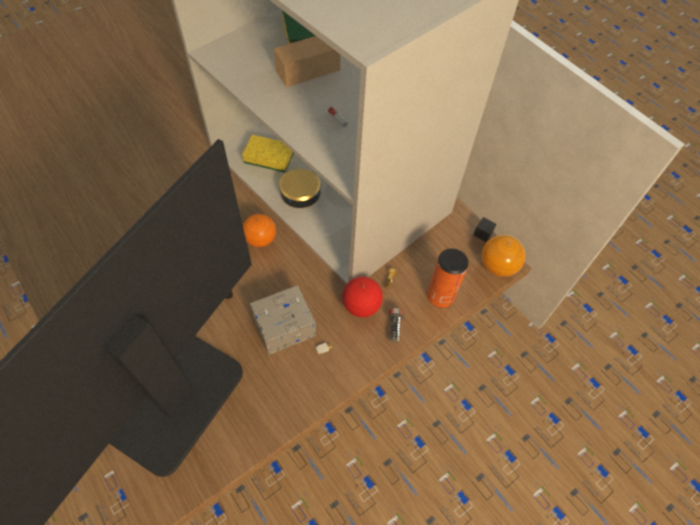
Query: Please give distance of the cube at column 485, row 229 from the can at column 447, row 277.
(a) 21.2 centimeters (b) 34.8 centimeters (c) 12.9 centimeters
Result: (a)
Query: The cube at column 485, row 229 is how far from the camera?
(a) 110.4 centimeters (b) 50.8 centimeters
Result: (a)
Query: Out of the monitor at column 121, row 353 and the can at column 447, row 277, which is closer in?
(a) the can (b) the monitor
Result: (b)
